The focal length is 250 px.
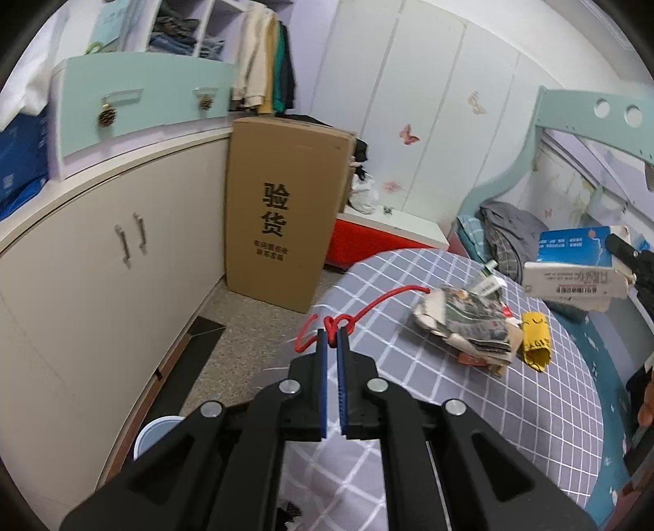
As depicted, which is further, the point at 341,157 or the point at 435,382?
the point at 341,157

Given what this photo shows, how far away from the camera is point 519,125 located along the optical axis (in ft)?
3.460

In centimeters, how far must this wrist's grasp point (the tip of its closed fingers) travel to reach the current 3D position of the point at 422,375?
16.3

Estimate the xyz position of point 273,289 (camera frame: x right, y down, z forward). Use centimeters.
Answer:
(-26.1, 7.7, 117.4)

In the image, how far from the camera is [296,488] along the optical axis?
0.161 meters

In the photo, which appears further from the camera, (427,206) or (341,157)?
(427,206)

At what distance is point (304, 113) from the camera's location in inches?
49.57

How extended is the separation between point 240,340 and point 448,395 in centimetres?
96.0

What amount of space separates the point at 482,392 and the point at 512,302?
268 millimetres

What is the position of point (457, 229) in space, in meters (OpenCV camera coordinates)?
(0.854, -0.293, 1.498)

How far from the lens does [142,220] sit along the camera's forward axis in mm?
515

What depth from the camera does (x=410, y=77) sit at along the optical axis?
1076 mm

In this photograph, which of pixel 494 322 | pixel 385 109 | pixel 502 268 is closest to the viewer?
pixel 494 322

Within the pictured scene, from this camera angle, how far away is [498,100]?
1.010 m

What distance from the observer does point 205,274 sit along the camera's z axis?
0.997 meters

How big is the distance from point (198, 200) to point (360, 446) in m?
0.876

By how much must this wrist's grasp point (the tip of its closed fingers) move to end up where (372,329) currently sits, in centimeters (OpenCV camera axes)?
(4.9, 2.9, 14.7)

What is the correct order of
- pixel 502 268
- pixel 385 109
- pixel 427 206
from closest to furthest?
pixel 502 268
pixel 385 109
pixel 427 206

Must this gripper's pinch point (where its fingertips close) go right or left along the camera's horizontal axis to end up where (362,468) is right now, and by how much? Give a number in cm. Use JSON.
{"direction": "right", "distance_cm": 2.6}

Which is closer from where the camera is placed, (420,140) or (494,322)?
(494,322)

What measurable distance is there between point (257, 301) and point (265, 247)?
31.5 cm

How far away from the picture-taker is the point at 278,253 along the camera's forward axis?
3.466 feet

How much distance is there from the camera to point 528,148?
43.57 inches

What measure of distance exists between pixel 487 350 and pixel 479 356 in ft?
0.050

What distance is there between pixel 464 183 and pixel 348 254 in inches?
35.34

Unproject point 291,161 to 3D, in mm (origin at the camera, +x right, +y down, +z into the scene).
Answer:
(-132, -393, 820)

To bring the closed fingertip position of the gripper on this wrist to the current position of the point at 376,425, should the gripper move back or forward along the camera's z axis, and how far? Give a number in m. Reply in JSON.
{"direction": "back", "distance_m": 0.065}
